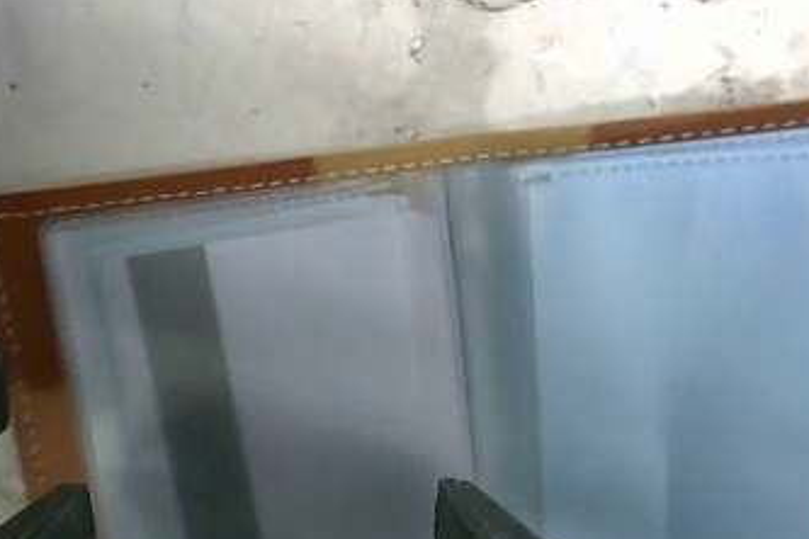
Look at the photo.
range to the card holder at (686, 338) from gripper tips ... 7.0 centimetres
